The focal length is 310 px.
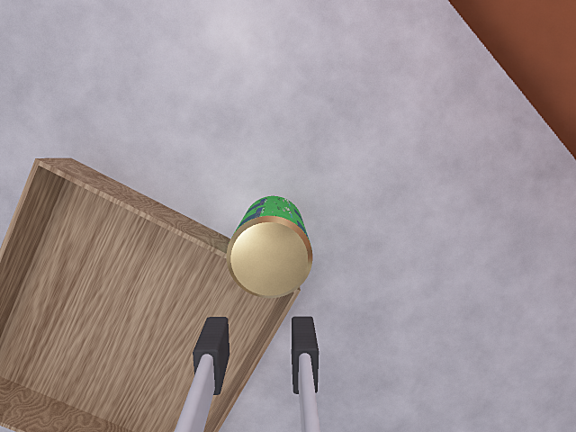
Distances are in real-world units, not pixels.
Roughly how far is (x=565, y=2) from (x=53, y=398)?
666 mm

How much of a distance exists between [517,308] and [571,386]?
142 millimetres

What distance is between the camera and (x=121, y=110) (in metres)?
0.327

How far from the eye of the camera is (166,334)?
0.375 meters

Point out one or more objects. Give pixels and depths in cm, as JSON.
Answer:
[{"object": "can", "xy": [270, 249], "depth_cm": 23.3}, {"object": "tray", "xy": [114, 308], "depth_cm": 36.7}]

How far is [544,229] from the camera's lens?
36.3 cm

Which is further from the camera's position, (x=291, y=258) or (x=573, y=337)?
(x=573, y=337)

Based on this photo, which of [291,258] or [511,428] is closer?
[291,258]

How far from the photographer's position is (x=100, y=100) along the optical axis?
0.325m

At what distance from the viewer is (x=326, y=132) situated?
0.336 metres

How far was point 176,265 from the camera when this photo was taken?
358 mm

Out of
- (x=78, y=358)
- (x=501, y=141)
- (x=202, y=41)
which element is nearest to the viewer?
(x=202, y=41)

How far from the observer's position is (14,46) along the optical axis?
313 millimetres

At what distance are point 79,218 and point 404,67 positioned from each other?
0.385 metres

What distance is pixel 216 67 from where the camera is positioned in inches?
12.64

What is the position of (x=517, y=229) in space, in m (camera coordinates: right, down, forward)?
(0.266, 0.016, 0.363)

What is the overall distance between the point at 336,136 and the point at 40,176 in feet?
0.967

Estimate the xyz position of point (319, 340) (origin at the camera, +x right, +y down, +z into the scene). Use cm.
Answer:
(3.9, 15.3, 38.4)
